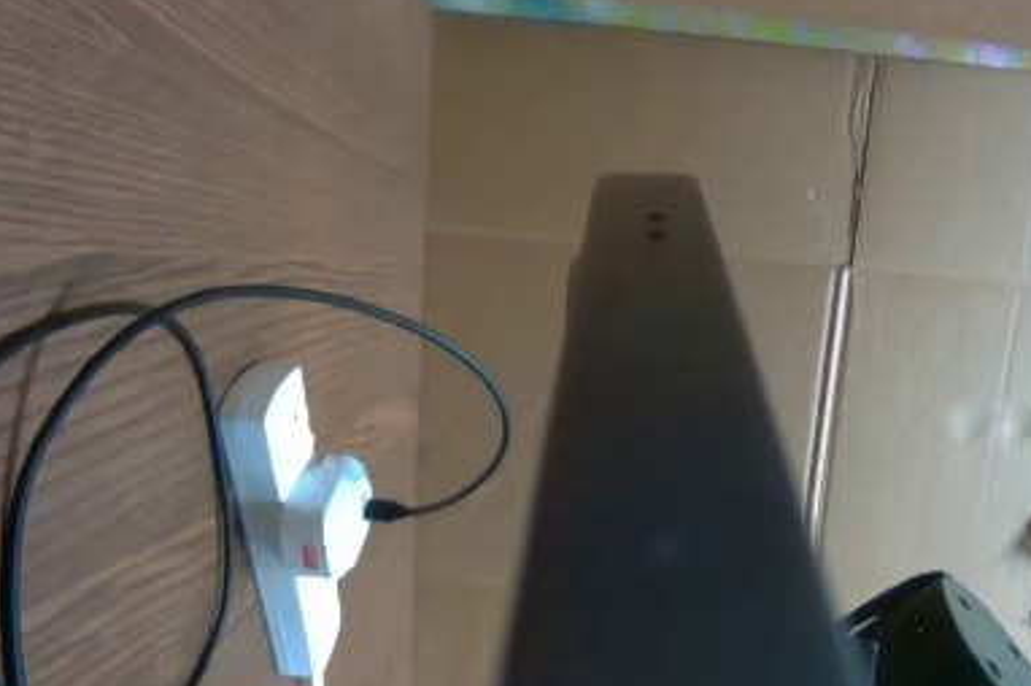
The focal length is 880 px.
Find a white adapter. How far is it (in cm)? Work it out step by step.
Pixel: (300, 500)
Endpoints: (245, 528), (369, 502)
Apparent size = √((369 - 245)² + (528 - 502)²) = 127 px
Physical size ≈ 6.6 cm
Depth = focal length × physical size / apparent size = 880 × 6.6 / 127 = 45.7 cm
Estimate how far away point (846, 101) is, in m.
0.900
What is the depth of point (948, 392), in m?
0.971
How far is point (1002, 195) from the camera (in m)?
0.928
